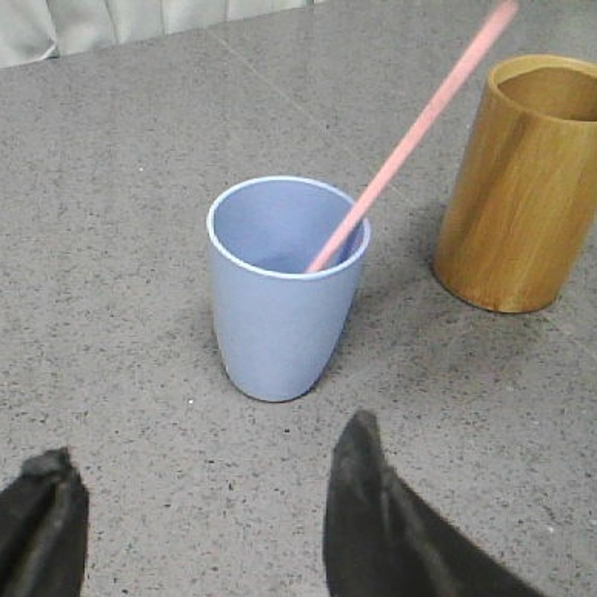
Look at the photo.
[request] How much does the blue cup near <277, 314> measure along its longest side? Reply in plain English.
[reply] The longest measurement of the blue cup near <277, 314> is around 11.8 cm.
